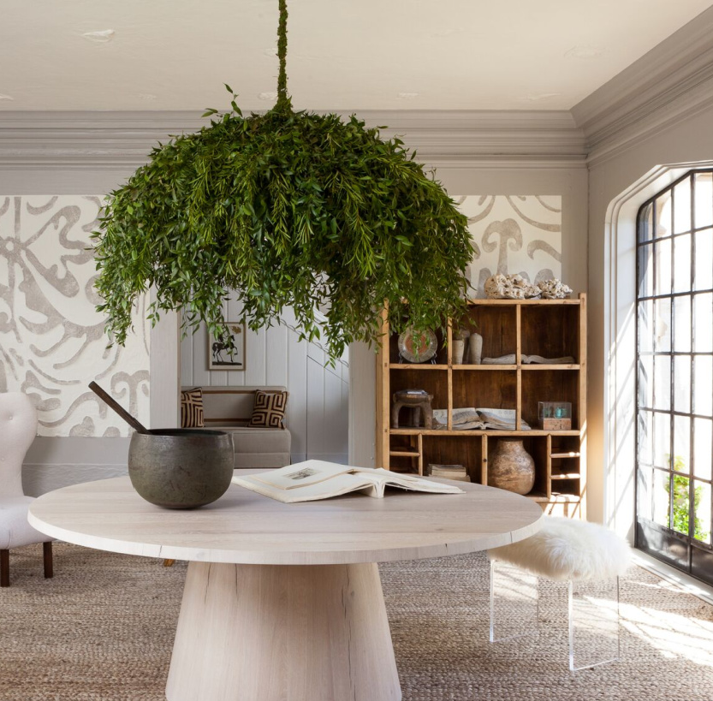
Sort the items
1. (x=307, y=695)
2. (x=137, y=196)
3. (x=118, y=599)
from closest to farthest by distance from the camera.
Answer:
(x=137, y=196)
(x=307, y=695)
(x=118, y=599)

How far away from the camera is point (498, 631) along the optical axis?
326cm

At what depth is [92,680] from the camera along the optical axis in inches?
107

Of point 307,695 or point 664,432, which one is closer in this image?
point 307,695

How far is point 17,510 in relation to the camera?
3.82m

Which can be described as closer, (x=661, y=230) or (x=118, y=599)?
(x=118, y=599)

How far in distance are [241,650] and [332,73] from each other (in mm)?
2856

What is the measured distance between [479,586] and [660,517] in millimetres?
1196

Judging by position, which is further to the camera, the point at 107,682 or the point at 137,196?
the point at 107,682

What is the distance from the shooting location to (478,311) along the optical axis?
16.2 feet

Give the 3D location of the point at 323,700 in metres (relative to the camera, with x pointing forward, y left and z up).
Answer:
(2.27, 0.09, -0.96)

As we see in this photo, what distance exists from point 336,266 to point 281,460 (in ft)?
18.3

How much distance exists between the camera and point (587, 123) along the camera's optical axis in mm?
4764

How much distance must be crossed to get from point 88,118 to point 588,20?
9.31 ft

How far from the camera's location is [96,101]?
14.9 feet

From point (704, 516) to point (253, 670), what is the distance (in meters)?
2.62

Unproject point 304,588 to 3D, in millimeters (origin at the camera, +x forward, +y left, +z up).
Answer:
(2255, 142, -647)

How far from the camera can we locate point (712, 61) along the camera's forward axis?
350 centimetres

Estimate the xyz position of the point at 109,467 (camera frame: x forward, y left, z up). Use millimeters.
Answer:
(4922, 1481, -701)

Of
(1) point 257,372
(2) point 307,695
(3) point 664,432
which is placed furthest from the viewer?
(1) point 257,372

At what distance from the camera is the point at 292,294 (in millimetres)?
1930

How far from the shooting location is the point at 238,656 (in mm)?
2251

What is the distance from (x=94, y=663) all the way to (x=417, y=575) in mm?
1712
